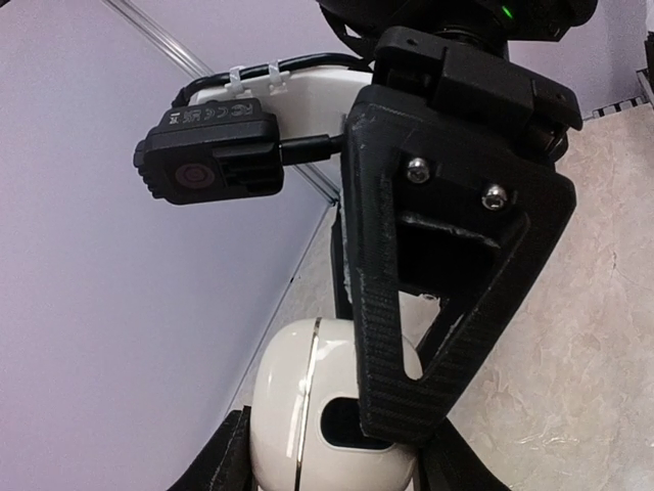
(1) How far does the camera sit from the spot at pixel (101, 324)?
A) 0.54 m
B) 1.18 m
Solution: A)
(2) What is the true 3D distance from the spot at pixel (184, 220) to the spot at pixel (159, 408)?
A) 0.37 m
B) 0.19 m
Solution: A)
(3) Does the spot at pixel (584, 29) sit beyond the 0.78 m mark from the camera?
A) Yes
B) No
Solution: B)
(4) Tell which is farther away: the spot at pixel (159, 408) or the spot at pixel (329, 69).
A) the spot at pixel (159, 408)
B) the spot at pixel (329, 69)
Solution: A)
(5) Give me the direct distance from the spot at pixel (329, 69) to the spot at pixel (584, 29).
A) 0.51 m
B) 0.21 m
C) 0.78 m
D) 0.33 m
Solution: A)
(6) Which is closer to the camera if you compare the spot at pixel (184, 220) and the spot at pixel (122, 275)?
A) the spot at pixel (122, 275)
B) the spot at pixel (184, 220)
Solution: A)
